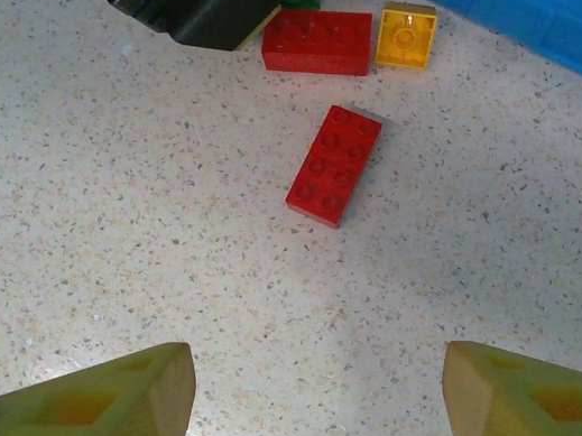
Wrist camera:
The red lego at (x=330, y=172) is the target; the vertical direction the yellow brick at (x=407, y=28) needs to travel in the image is down.
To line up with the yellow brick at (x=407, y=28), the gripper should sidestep right.
